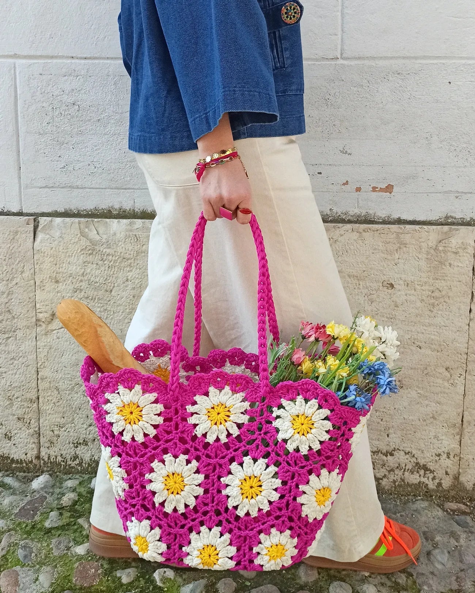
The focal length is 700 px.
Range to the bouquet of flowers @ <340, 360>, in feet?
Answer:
3.8ft
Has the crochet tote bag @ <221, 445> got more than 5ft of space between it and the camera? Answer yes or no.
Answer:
No
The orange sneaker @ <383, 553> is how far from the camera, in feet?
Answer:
4.7ft
